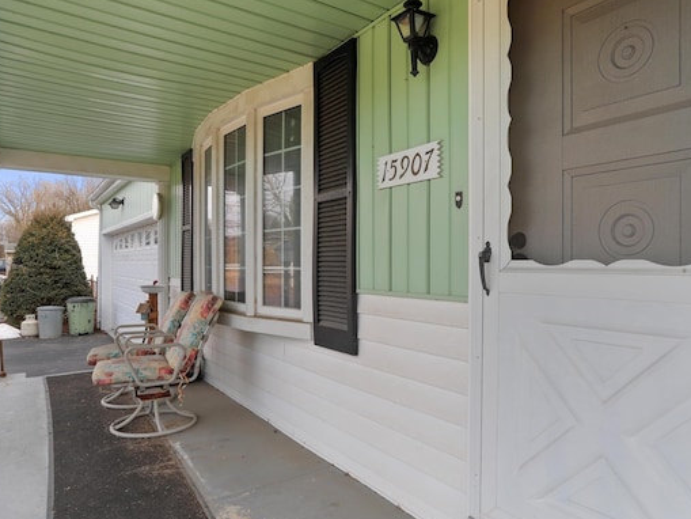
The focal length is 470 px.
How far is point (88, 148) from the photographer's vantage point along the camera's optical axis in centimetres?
551

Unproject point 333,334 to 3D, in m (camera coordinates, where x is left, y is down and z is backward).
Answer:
(0.06, 0.44, -2.75)

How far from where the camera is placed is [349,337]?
2614mm

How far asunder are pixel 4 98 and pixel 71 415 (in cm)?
252

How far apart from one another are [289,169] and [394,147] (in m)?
1.12

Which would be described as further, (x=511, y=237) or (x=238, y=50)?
(x=238, y=50)

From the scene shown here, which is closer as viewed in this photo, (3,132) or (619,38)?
(619,38)

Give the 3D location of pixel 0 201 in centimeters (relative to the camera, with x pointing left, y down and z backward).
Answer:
(1377, -231, -2018)

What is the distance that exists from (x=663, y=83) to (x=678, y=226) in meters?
0.44

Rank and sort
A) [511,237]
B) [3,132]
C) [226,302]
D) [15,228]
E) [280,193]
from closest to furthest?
[511,237], [280,193], [226,302], [3,132], [15,228]

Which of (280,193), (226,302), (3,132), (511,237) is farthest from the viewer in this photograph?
(3,132)

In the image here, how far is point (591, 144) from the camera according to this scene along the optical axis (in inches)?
61.4

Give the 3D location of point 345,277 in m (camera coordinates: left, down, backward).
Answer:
(-0.01, 0.10, -2.69)

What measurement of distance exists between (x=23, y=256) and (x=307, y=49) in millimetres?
9915

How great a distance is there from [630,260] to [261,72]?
2713mm

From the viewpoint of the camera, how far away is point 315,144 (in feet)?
9.70

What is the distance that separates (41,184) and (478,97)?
23074mm

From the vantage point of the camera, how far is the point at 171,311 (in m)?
4.43

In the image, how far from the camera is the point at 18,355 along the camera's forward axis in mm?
7100

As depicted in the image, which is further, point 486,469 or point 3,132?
point 3,132

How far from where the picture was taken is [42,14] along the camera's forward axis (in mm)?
2531

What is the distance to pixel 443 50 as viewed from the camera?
210 cm

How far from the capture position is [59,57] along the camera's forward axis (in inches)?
120
